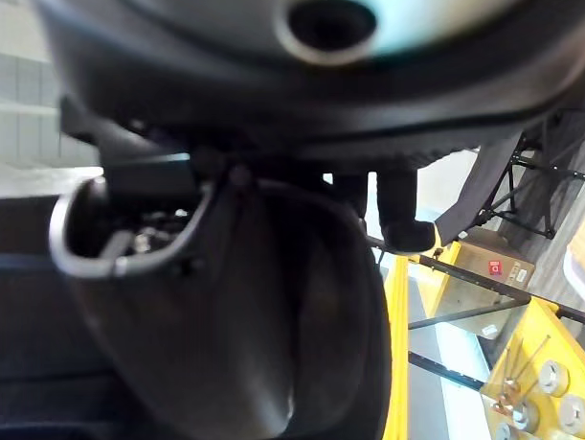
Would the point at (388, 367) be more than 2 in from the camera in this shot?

Yep

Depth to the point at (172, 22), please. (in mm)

Depth: 47 mm.

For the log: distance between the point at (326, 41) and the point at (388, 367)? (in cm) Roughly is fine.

Approximately 10 cm.

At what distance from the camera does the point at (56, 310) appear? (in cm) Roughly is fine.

Maybe 7 cm.

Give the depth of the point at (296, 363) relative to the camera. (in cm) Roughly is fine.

Close to 8 cm.

